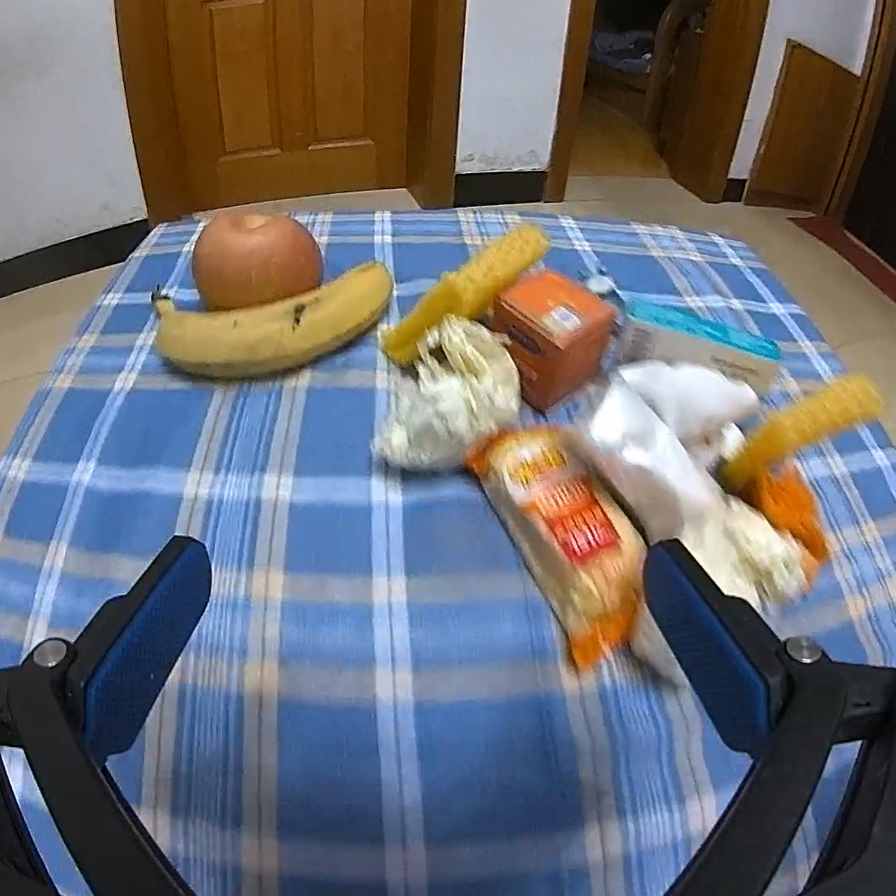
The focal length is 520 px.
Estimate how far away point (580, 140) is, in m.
2.402
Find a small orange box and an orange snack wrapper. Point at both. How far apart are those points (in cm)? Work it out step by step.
Small orange box: at (555, 325), depth: about 22.2 cm
Orange snack wrapper: at (583, 548), depth: about 17.7 cm
Difference across the image: about 8.7 cm
Depth difference = 22.2 - 17.7 = 4.5 cm
Distance = sqrt(difference across the image^2 + depth difference^2) = sqrt(8.7^2 + 4.5^2) = 9.8 cm
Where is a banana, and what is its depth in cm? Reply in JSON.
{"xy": [276, 336], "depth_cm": 24.5}
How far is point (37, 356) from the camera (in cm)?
109.3
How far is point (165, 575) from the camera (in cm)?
8.7
